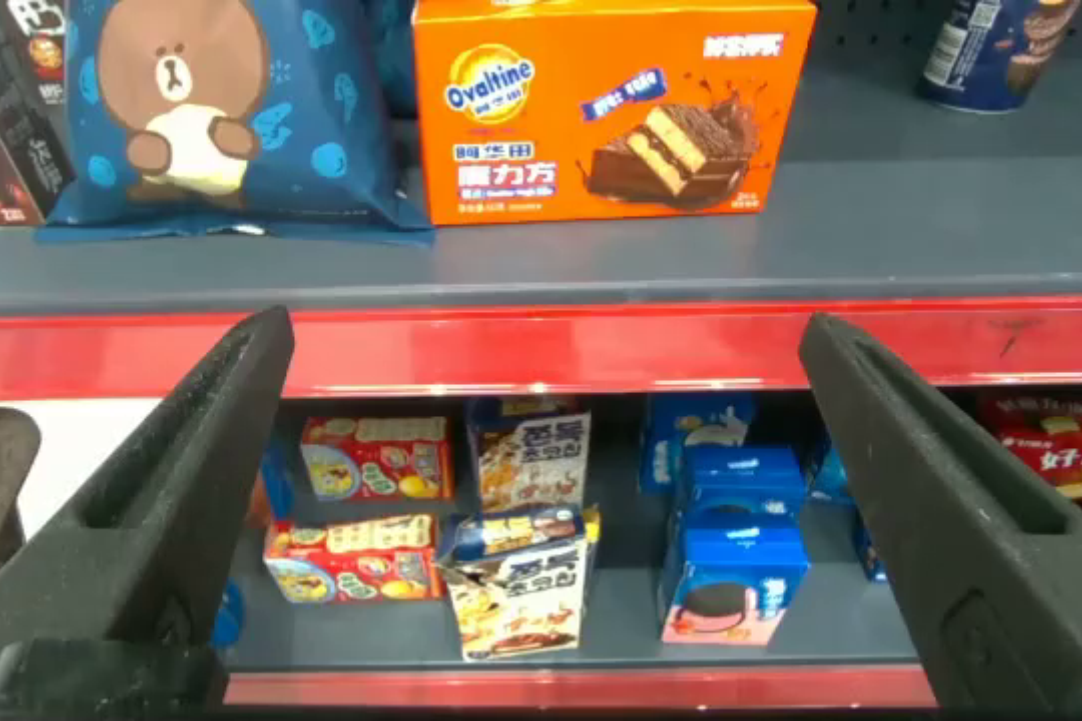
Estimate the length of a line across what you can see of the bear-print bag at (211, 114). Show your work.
Physical size ≈ 14.6 cm
Edge pixels: (65, 114), (385, 114)
Size in pixels = 385 - 65 = 320 px
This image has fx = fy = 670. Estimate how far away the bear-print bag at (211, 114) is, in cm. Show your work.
Distance = focal length × physical size / size in pixels = 670 × 14.6 / 320 = 30.6 cm
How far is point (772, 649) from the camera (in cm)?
58.4
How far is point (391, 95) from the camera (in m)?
0.41
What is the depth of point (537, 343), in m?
0.30
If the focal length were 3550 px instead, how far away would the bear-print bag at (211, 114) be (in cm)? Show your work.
Distance = focal length × physical size / size in pixels = 3550 × 14.6 / 320 = 162.0 cm
